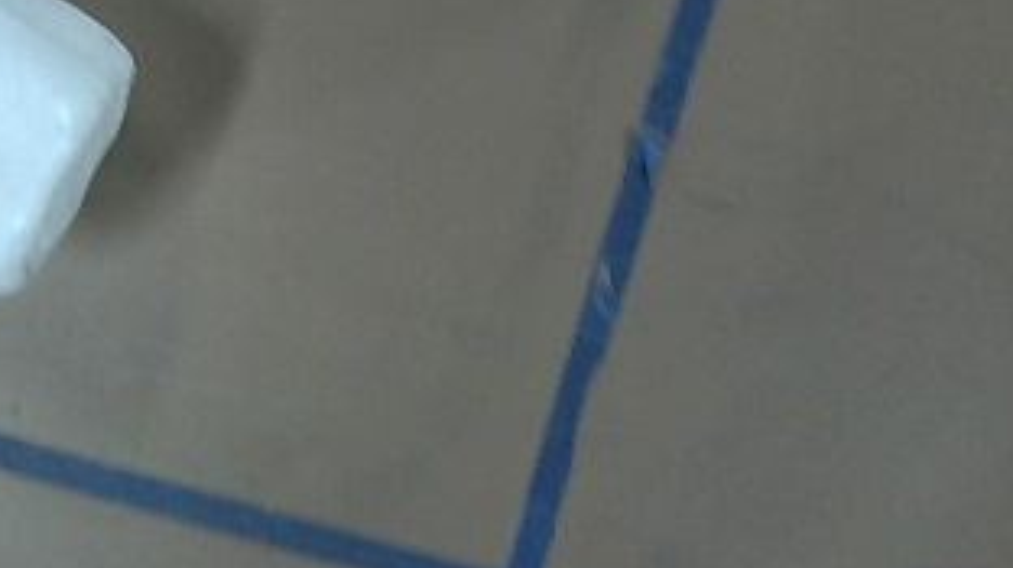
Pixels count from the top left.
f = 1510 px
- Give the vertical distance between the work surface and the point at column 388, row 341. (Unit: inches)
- 0.0 inches.
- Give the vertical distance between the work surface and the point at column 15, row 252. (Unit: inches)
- 2.5 inches.
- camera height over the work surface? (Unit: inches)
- 16.0 inches.
